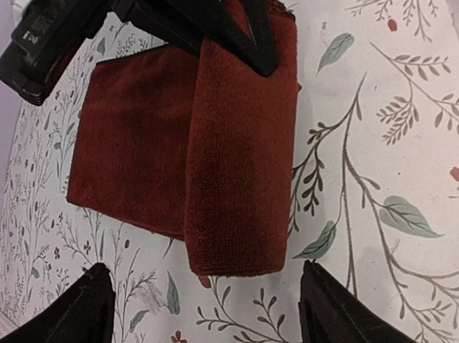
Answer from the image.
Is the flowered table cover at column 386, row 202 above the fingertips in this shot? Yes.
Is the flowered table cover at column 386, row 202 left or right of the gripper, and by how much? Around 9 centimetres to the right.
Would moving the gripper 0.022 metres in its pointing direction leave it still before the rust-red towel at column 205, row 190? Yes.
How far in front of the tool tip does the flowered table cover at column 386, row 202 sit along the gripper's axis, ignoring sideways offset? About 3 centimetres along the axis.
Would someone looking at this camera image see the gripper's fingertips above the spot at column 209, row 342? Yes.
